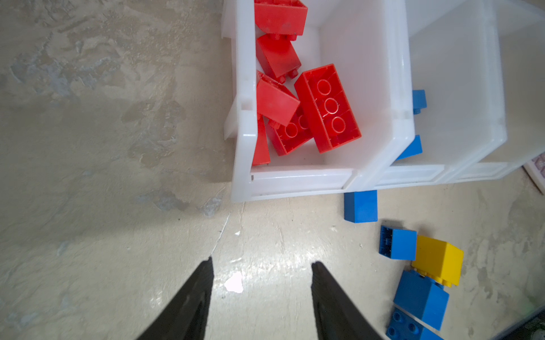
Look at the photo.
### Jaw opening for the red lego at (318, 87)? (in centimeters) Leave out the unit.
3.8

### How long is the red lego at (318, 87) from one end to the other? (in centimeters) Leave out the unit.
6.4

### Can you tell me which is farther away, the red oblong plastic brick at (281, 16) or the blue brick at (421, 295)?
blue brick

